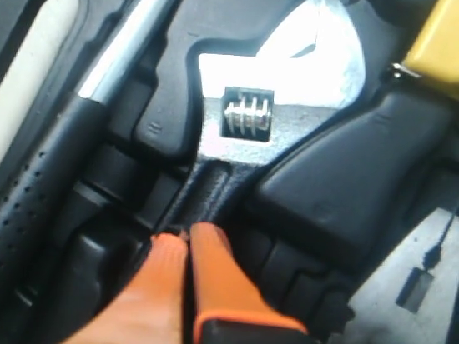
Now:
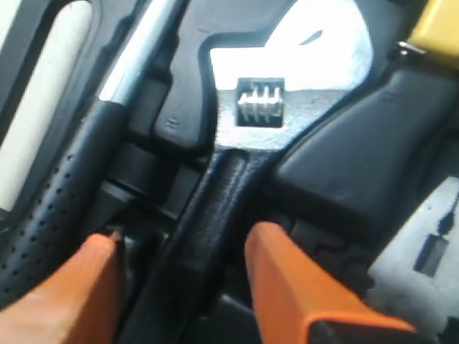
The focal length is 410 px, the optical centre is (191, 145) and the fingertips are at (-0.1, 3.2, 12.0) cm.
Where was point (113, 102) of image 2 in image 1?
[93, 99]
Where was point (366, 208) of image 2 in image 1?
[351, 233]
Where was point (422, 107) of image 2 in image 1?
[414, 133]
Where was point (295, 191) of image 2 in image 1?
[277, 210]
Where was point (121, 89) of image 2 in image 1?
[102, 87]
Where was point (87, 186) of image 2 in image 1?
[58, 186]
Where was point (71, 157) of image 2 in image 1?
[43, 154]
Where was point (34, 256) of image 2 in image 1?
out of view
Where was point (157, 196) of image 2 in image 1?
[133, 204]
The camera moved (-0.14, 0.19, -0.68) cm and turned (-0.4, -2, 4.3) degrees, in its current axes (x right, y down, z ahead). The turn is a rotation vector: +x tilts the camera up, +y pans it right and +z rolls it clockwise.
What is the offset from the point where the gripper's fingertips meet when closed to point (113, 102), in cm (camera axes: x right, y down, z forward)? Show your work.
Same point in image 1: (93, 99)
Lens distortion: small
Corrected for the turn = (93, 99) rotated by (0.4, 2, -4.3) degrees = (105, 103)
Shift in x = 105 - 113 = -8 px, too small to triangulate
Depth: about 14.1 cm
Right of the camera = (x - centre x) * depth / focal length = (113 - 191) * 14.1 / 410 = -2.7 cm
Down from the camera = (y - centre y) * depth / focal length = (102 - 145) * 14.1 / 410 = -1.5 cm
From the fingertips = (right, down, depth) - fingertips = (-2.7, -1.5, 14.1) - (-0.1, 3.2, 12.0) = (-2.6, -4.7, 2.1) cm
Would closing now pinch that exact spot? no
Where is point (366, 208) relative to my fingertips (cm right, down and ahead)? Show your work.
Same point in image 1: (351, 233)
Lens distortion: small
Corrected for the turn = (351, 233) rotated by (0.4, 2, -4.3) degrees = (374, 218)
Shift in y = 218 - 208 = 10 px
Pixels from centre = 218 - 145 = 73 px
Depth = (focal length * move down - pixels from centre * move ahead) / shift = (410 * 0.19 - 73 * (-0.68)) / 10 = (77.9 - (-49.64)) / 10 = 127.54 / 10 = 12.8 cm
Right of the camera = (x - centre x) * depth / focal length = (366 - 191) * 12.8 / 410 = 5.5 cm
Down from the camera = (y - centre y) * depth / focal length = (208 - 145) * 12.8 / 410 = 2.0 cm
From the fingertips = (right, down, depth) - fingertips = (5.5, 2.0, 12.8) - (-0.1, 3.2, 12.0) = (5.6, -1.2, 0.8) cm
Would closing now pinch that exact spot? no
